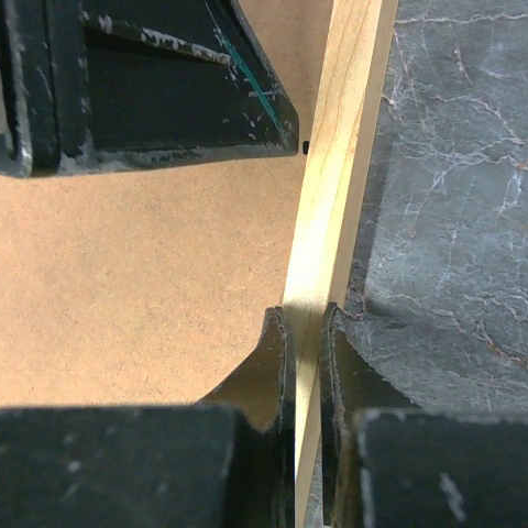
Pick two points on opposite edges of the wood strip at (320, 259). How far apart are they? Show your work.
Physical size ≈ 2.0 cm
Endpoints: (290, 254), (350, 264)
Size in pixels = sqrt((350 - 290)^2 + (264 - 254)^2) = 61 px
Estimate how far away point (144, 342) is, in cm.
18.6
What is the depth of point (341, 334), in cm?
11.7
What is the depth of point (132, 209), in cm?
18.5
